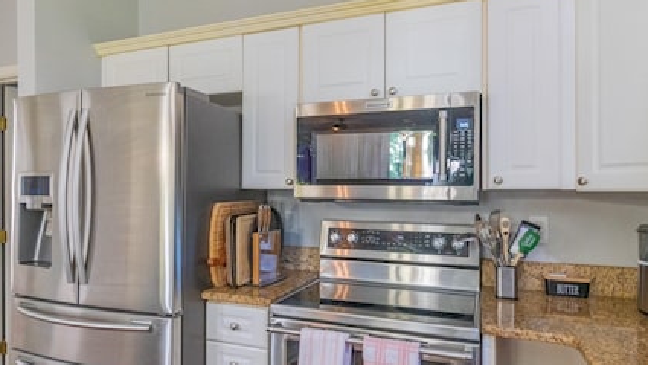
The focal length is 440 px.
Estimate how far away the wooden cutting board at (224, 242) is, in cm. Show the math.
Edge pixels: (236, 200), (214, 286)
Actual size ≈ 40.1 cm
Size in the image = √((236 − 214)² + (286 − 200)²) = 89 px
Depth = focal length × actual size / size in the image = 440 × 40.1 / 89 = 198.2 cm
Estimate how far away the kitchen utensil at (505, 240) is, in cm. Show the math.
Edge pixels: (504, 215), (507, 266)
Actual size ≈ 21.7 cm
Size in the image = √((507 − 504)² + (266 − 215)²) = 51 px
Depth = focal length × actual size / size in the image = 440 × 21.7 / 51 = 187.2 cm
